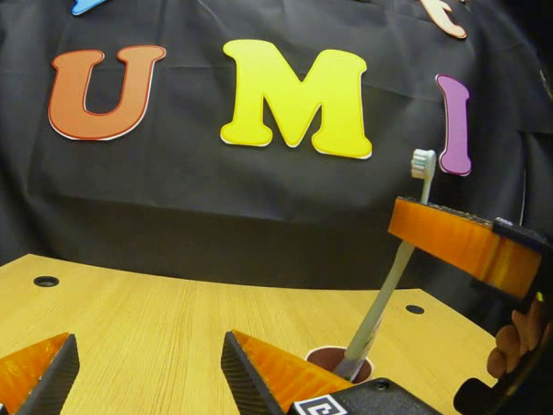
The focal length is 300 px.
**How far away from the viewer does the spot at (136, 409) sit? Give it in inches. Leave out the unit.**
7.6

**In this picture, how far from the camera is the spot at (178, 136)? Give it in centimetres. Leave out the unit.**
57.7

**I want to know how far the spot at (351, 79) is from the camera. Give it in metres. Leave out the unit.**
0.637

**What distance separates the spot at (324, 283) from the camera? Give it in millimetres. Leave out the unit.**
673

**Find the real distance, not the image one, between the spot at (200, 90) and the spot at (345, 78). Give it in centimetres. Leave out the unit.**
34.6

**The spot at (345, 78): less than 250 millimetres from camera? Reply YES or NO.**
NO

